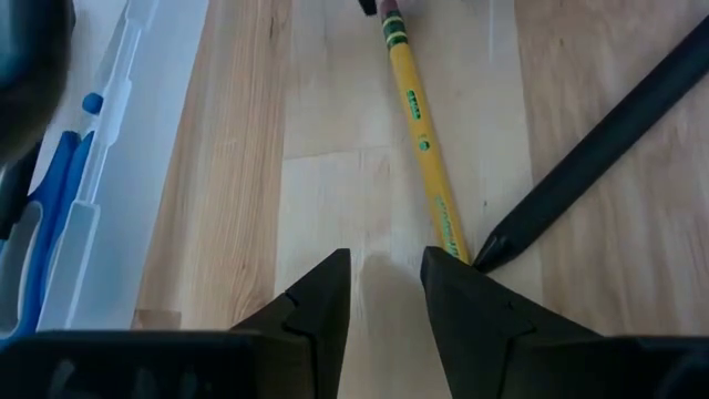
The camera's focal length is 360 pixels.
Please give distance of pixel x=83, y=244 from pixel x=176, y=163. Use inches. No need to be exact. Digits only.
2
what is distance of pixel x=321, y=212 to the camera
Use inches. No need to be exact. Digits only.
5
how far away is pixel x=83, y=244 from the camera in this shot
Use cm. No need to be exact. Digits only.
12
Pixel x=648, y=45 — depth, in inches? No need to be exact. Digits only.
4
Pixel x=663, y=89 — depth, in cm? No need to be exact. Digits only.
9
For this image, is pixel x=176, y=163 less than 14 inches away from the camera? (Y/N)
Y
